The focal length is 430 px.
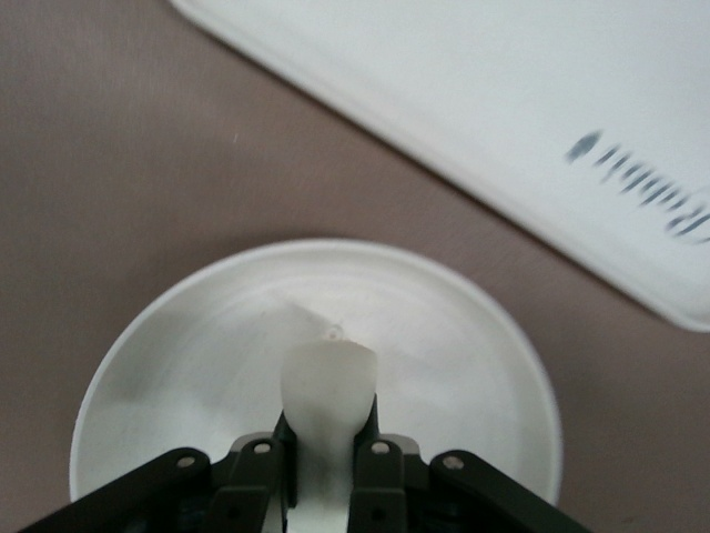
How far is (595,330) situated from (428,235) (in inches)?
3.59

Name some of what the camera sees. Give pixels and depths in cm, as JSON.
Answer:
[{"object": "plate", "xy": [166, 365], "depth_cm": 17.0}]

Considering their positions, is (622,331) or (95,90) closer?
(95,90)

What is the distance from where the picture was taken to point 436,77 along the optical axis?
0.171 m

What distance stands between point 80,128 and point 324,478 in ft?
0.523

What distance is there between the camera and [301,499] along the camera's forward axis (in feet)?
0.415

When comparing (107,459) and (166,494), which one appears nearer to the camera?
(166,494)

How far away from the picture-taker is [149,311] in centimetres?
15.9

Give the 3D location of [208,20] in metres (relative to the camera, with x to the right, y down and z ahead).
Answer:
(-0.058, -0.096, 0.163)

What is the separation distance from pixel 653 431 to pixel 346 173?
0.635 ft

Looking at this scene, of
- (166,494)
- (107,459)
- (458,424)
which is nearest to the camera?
(166,494)

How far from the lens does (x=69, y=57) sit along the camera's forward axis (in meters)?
0.164

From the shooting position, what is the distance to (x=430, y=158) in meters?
0.179

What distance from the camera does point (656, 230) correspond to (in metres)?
0.189

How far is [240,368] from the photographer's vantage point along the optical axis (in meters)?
0.179

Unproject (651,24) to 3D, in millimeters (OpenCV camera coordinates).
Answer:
(120, -101, 174)

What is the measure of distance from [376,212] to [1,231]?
0.498 ft

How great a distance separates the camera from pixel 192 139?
0.564 ft
